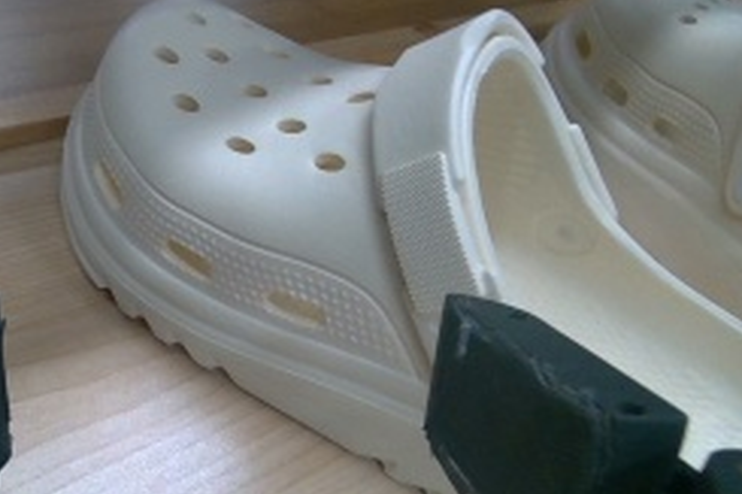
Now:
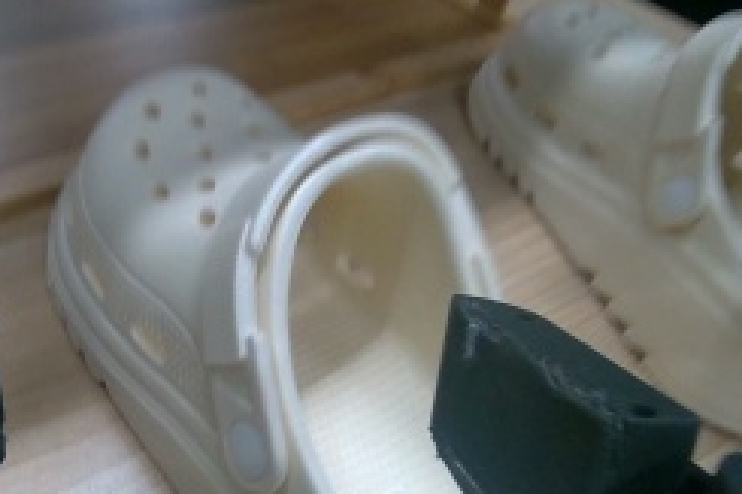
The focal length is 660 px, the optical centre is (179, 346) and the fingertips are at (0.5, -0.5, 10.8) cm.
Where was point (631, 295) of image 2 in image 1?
[698, 283]
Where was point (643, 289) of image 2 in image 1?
[711, 279]
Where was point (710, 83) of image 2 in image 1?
out of view
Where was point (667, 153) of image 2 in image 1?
out of view
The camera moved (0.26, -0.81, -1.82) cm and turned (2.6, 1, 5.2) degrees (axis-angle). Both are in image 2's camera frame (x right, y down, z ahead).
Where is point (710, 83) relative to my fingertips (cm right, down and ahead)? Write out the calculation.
Same point in image 1: out of view, so can't triangulate
Depth ≈ 25.5 cm
Right of the camera ≈ 20.8 cm
Down from the camera ≈ -10.3 cm
From the fingertips = (right, down, depth) − fingertips = (20.8, -10.3, 25.5) − (0.5, -0.5, 10.8) = (20.3, -9.8, 14.7) cm
Between the fingers? no
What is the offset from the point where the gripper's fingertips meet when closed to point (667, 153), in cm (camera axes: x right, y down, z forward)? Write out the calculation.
Same point in image 1: out of view, so can't triangulate
Depth ≈ 26.7 cm
Right of the camera ≈ 20.0 cm
Down from the camera ≈ -7.9 cm
From the fingertips = (right, down, depth) − fingertips = (20.0, -7.9, 26.7) − (0.5, -0.5, 10.8) = (19.5, -7.4, 15.9) cm
Between the fingers? no
